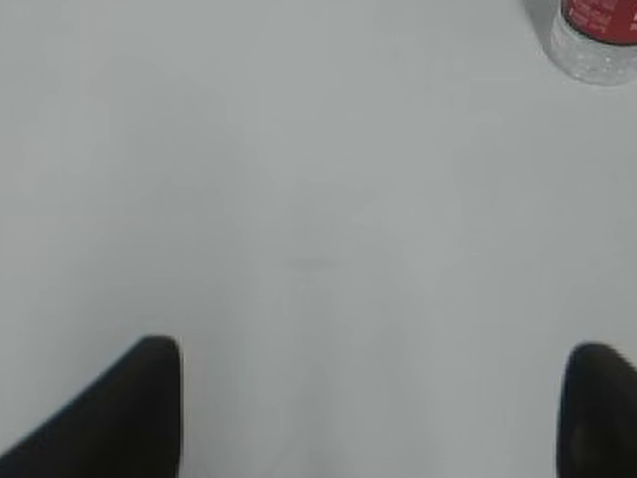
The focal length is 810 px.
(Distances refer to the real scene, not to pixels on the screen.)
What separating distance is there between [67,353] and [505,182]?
0.23 meters

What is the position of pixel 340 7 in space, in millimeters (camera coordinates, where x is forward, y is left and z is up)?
(506, -13, 147)

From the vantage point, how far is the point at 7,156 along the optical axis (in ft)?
1.41

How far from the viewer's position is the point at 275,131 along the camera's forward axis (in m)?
0.44

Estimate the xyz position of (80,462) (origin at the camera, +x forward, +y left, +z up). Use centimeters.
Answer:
(8.7, 2.4, -2.2)

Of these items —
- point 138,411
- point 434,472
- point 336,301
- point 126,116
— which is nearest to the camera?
point 138,411

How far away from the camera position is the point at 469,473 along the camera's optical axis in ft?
1.10

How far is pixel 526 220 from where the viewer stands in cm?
40.9

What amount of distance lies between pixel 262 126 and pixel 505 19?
7.01 inches

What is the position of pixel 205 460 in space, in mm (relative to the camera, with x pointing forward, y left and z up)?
(340, 44, -88)

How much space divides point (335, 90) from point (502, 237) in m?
0.13

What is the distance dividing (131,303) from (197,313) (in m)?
0.03

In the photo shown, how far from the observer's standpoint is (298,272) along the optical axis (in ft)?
1.28

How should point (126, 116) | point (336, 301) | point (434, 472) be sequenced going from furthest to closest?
point (126, 116) > point (336, 301) > point (434, 472)

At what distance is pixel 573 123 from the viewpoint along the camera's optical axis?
1.474 feet

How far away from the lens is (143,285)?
0.39 metres

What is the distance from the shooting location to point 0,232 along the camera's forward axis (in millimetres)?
403

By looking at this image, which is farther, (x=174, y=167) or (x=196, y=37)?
(x=196, y=37)

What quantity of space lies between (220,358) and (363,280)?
7.5cm

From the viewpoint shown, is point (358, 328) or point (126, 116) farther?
point (126, 116)

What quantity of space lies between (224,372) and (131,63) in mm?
205

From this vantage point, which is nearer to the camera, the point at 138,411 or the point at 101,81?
the point at 138,411

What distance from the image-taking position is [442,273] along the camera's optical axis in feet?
1.28
